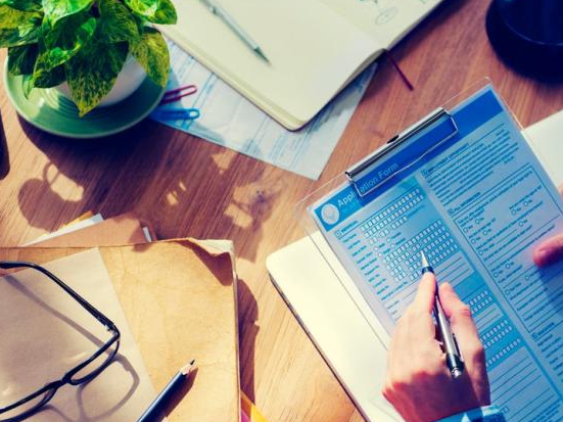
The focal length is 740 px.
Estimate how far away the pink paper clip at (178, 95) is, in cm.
102.7
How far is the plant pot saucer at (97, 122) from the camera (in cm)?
98.0
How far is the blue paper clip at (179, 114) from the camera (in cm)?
102.2
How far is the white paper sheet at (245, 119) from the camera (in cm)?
101.9
